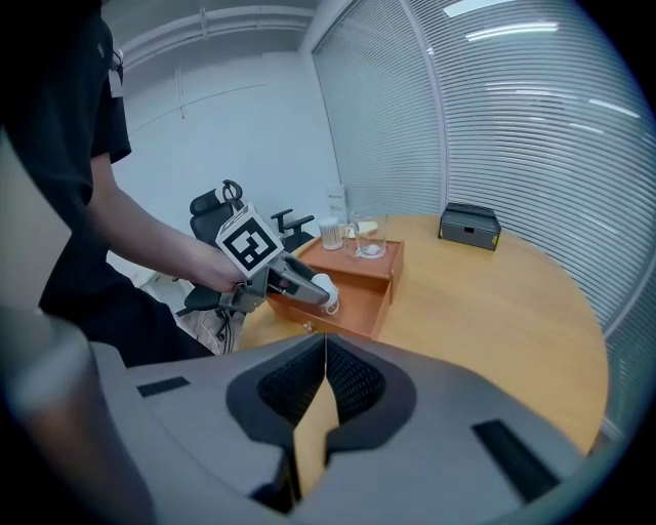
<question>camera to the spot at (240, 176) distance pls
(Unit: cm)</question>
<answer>about 130.4 cm</answer>
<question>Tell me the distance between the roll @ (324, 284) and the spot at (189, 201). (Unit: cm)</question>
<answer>about 172.5 cm</answer>
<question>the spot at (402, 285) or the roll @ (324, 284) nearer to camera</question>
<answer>the roll @ (324, 284)</answer>
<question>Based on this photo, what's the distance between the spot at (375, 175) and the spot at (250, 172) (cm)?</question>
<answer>about 118.7 cm</answer>
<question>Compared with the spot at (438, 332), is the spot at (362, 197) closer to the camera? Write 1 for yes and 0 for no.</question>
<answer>0</answer>
